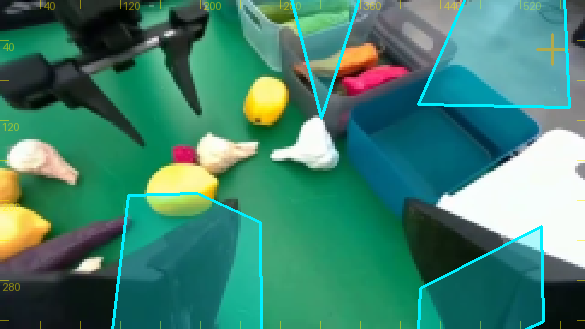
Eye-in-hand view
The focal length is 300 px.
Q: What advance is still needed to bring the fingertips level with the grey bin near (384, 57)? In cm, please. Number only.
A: 40.4
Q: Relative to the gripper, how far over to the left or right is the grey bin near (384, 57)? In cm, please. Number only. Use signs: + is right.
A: 13.4
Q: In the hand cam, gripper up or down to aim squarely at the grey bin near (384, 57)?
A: up
